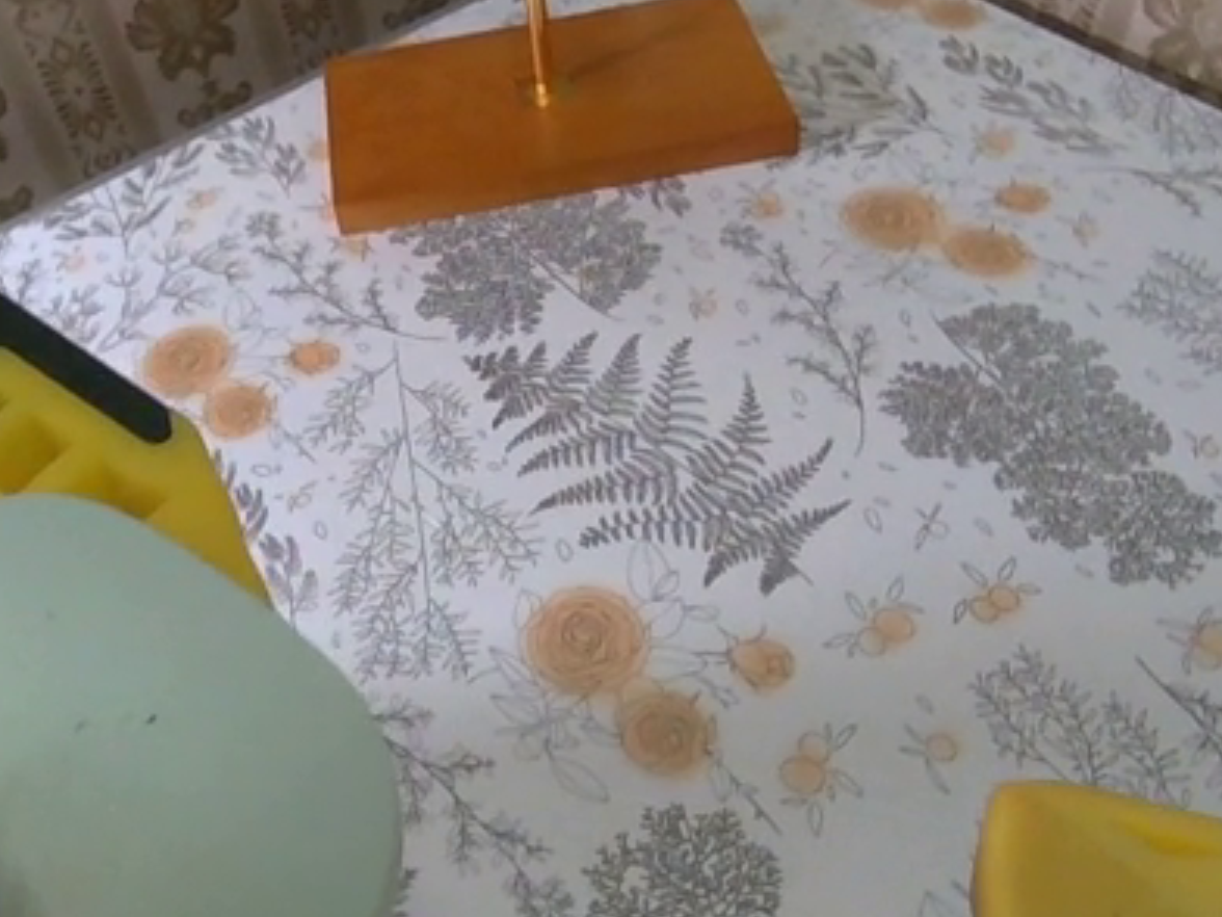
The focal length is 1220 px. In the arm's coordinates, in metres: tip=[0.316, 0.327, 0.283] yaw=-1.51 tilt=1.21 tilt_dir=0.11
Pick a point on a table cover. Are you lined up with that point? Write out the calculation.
Table cover: pixel (734, 519)
Going straight down, the gripper lands: below the image
Offset right in the image: about 0.063 m
Offset up in the image: about 0.224 m
Image right, in the arm's axes = (cos(yaw), sin(yaw)) = (cos(-1.51), sin(-1.51)) = (0.061, -0.998)
Image up, in the arm's axes = (-sin(yaw), cos(yaw)) = (0.998, 0.061)
Move = offset right * image right + offset up * image up = 0.063 * (0.061, -0.998) + 0.224 * (0.998, 0.061) = (0.227, -0.049) m
Target = tip + move = (0.316, 0.327) + (0.227, -0.049) = (0.543, 0.278) m
Length of the move = sqrt(0.227^2 + (-0.049)^2) = 0.232 m
Lined up (within 0.02 m)? 0.232 >= 0.02, so no
